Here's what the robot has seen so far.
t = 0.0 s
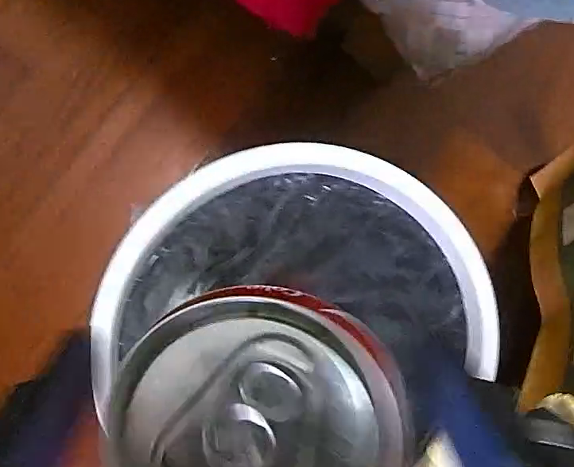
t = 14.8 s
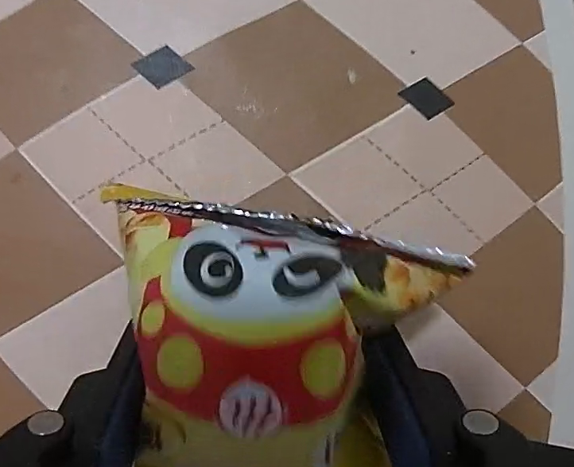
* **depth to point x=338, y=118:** 6 inches
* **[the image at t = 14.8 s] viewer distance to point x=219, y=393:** 3 inches
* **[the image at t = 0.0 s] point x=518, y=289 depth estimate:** 25 inches
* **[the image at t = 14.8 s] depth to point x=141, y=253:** 4 inches
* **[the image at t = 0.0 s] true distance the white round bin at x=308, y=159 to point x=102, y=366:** 7 inches
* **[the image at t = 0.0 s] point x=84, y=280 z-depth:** 20 inches
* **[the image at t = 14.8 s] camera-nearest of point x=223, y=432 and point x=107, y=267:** point x=223, y=432
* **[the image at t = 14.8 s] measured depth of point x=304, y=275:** 4 inches
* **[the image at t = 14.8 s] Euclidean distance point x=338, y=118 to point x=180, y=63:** 2 inches
